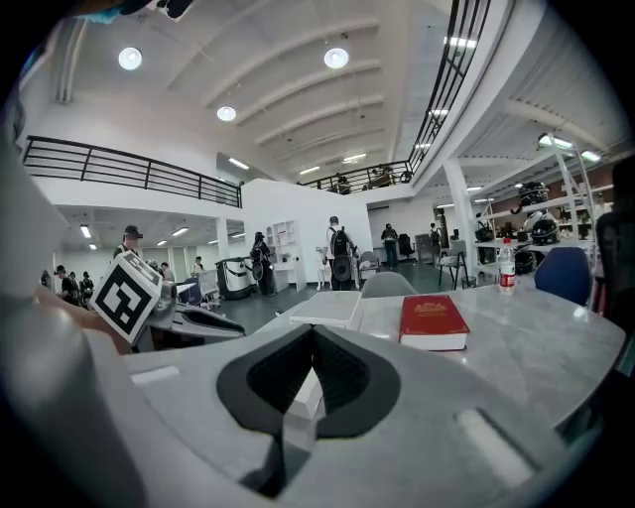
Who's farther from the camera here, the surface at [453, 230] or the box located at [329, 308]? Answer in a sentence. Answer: The surface at [453, 230] is further.
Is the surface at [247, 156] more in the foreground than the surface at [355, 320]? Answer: No.
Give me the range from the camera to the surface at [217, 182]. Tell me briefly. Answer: Roughly 3.94 m from the viewpoint.
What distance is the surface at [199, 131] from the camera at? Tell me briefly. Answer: 3.23 m, roughly.
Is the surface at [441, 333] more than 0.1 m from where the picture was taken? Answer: Yes.
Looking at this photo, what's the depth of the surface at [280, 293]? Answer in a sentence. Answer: Its depth is about 3.65 m.
